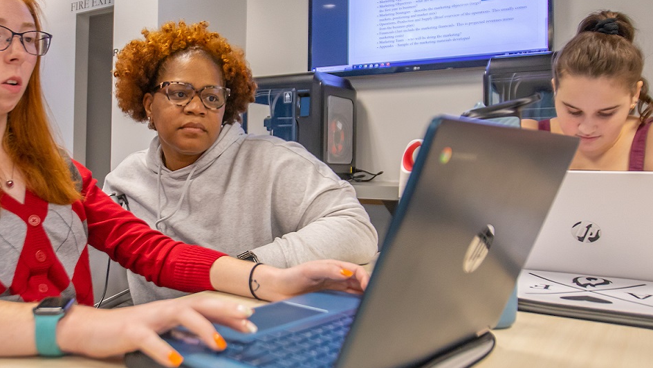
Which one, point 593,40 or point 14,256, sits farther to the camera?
point 593,40

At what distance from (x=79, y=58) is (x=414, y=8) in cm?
261

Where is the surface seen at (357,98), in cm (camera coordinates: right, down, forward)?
(15, -46, 317)

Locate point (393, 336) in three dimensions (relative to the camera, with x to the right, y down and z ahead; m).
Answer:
(0.05, 0.13, 0.53)

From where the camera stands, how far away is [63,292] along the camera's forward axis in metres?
1.05

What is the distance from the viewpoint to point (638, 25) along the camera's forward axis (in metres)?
2.61

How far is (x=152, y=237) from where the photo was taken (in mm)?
1182

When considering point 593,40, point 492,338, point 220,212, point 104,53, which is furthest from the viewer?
point 104,53

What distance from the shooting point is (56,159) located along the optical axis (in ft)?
3.65

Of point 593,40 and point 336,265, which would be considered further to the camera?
point 593,40

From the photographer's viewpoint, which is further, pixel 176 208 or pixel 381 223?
pixel 381 223

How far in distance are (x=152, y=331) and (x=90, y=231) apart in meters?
0.69

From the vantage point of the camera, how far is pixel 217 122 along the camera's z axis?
5.33ft

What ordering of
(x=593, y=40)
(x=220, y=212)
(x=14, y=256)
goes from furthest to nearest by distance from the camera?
(x=593, y=40) > (x=220, y=212) > (x=14, y=256)

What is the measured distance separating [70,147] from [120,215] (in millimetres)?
3369

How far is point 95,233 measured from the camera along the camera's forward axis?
47.7 inches

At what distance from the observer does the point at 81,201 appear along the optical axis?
113cm

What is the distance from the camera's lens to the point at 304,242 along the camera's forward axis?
1.31m

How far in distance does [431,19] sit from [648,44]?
0.89 meters

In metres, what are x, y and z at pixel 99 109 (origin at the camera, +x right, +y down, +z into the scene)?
(-1.78, -0.58, 4.36)

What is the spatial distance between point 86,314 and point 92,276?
2.60 ft

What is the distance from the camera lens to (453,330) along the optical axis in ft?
2.18

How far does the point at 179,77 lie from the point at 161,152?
0.76ft
